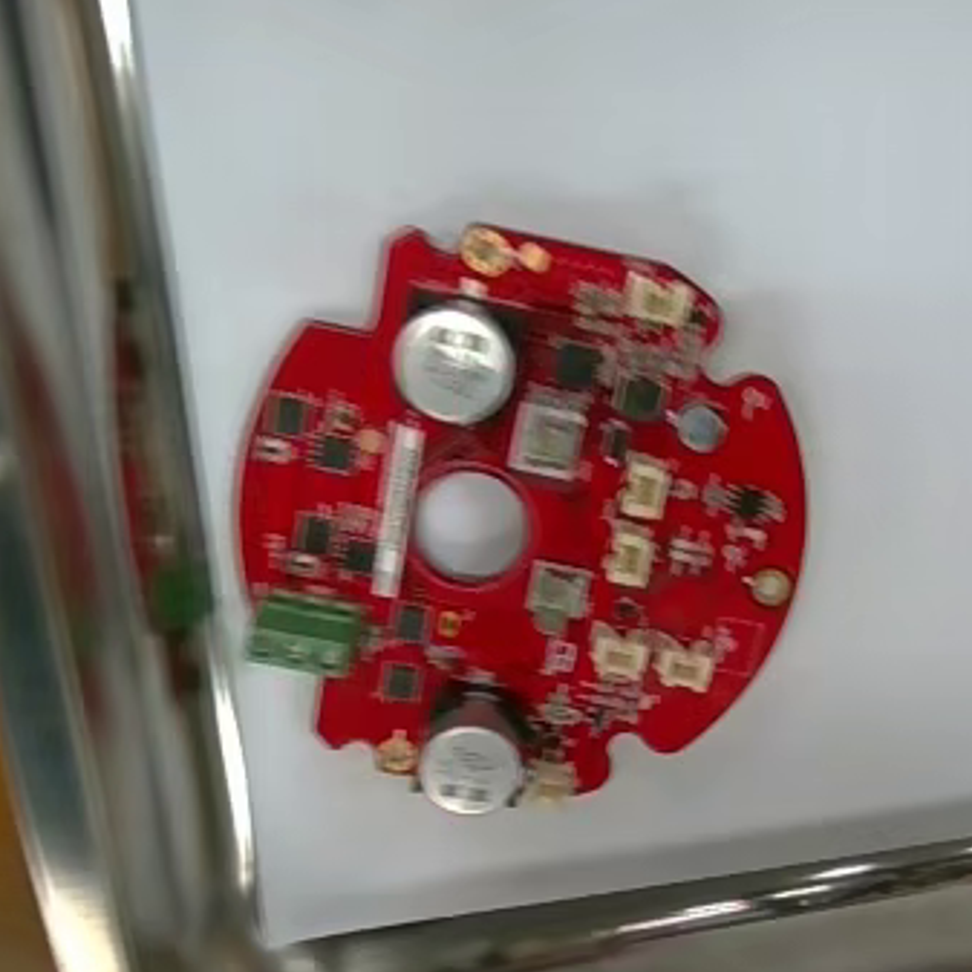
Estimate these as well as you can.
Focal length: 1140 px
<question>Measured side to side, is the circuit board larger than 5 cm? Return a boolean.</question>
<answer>true</answer>
